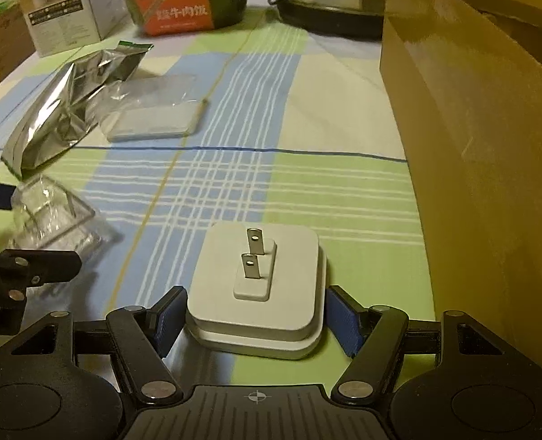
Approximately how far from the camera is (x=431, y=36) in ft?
0.50

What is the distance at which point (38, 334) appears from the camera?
68 mm

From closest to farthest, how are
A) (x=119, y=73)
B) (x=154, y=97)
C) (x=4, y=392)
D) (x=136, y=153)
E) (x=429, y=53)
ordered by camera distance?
(x=4, y=392) < (x=429, y=53) < (x=136, y=153) < (x=119, y=73) < (x=154, y=97)

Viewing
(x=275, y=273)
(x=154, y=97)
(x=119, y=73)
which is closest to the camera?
(x=275, y=273)

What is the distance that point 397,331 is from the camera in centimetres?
8.1

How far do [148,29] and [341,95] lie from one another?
0.31 metres

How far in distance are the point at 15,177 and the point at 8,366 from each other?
0.28 metres

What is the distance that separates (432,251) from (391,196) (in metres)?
0.05

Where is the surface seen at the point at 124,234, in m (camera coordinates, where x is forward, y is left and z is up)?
(0.203, 0.094, -0.010)

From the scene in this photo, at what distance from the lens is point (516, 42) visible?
7.5cm

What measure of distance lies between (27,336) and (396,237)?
0.617ft

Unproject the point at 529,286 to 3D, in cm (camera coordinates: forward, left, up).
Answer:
(7.7, -7.7, -2.0)

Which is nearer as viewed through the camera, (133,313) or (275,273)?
(133,313)

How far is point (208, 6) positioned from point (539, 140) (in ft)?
1.41

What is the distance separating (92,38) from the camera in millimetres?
432

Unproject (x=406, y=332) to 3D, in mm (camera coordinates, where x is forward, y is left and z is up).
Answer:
(84, -38, -31)

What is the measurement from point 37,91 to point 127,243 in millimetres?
344

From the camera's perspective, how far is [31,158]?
23.9 cm

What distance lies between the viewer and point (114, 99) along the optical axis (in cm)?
29.3

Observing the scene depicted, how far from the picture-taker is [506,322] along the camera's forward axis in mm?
87

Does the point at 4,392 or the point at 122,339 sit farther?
the point at 122,339

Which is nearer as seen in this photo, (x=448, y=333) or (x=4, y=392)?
(x=4, y=392)

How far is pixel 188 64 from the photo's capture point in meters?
0.35
